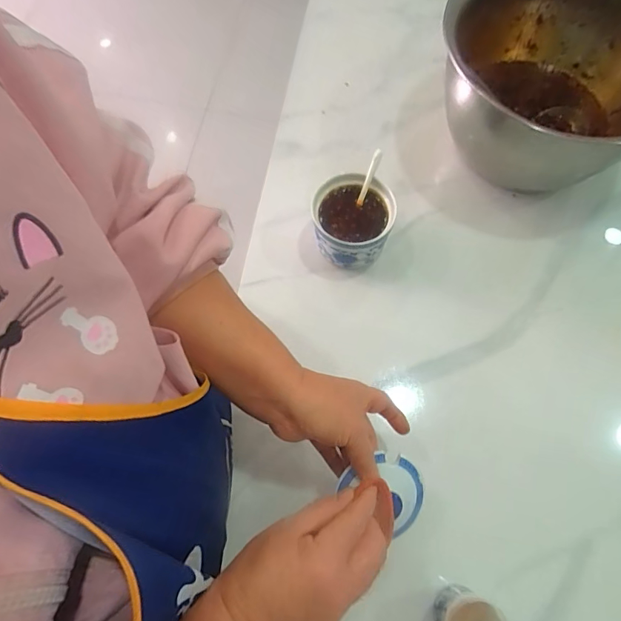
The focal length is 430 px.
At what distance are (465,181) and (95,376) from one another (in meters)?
0.52

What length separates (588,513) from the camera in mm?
419

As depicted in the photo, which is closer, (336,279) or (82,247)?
(82,247)

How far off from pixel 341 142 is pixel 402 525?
0.48 meters

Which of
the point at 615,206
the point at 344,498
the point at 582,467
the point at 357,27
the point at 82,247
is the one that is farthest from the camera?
the point at 357,27

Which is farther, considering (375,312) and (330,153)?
(330,153)

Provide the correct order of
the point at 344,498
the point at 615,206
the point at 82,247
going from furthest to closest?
the point at 615,206, the point at 344,498, the point at 82,247

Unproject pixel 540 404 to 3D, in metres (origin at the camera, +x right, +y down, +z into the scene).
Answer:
(0.258, 0.106, 0.463)

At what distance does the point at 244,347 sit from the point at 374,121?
0.46 m

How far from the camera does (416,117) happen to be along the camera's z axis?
61.3 cm

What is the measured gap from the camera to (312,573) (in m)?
0.26

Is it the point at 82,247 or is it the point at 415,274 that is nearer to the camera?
the point at 82,247

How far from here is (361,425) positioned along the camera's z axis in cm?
33.2

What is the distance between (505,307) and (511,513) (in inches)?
9.06

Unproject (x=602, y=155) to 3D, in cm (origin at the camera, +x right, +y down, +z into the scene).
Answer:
(30.1, -15.9, 43.8)

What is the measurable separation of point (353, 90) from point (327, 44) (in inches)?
4.81

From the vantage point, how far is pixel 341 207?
0.51 metres

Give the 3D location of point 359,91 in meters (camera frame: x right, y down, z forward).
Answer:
(0.074, -0.322, 0.654)

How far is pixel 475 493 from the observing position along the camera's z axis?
0.43 metres

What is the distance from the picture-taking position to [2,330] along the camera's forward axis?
173 millimetres

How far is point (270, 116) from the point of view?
1.56 m

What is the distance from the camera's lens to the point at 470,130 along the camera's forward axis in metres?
0.53

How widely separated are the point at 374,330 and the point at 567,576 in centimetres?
32.0
